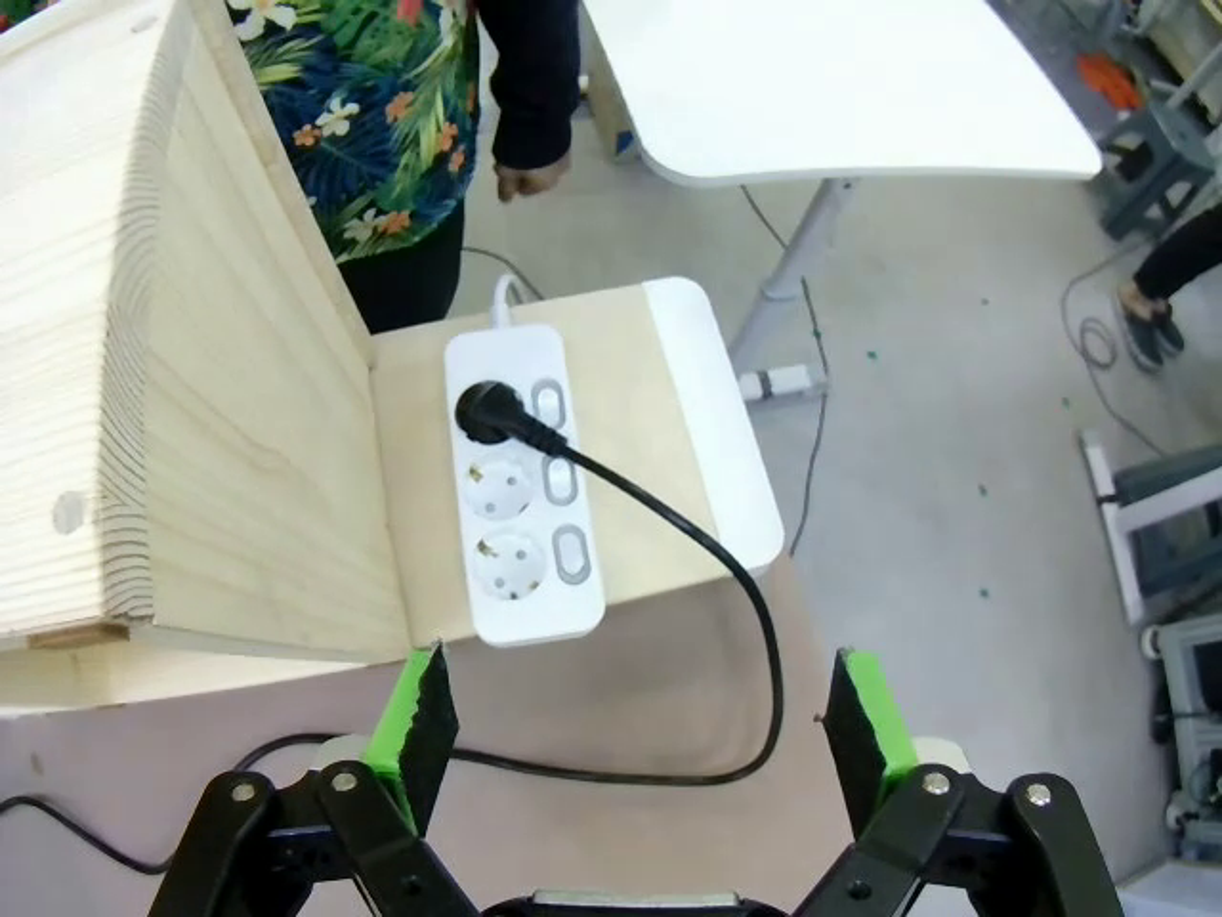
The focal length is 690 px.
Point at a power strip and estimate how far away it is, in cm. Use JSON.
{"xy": [522, 514], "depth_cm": 35.5}
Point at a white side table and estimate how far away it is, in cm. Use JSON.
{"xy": [839, 86], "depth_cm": 62.9}
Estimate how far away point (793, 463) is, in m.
1.441
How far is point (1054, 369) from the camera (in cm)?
160.1
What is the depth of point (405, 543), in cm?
38.7
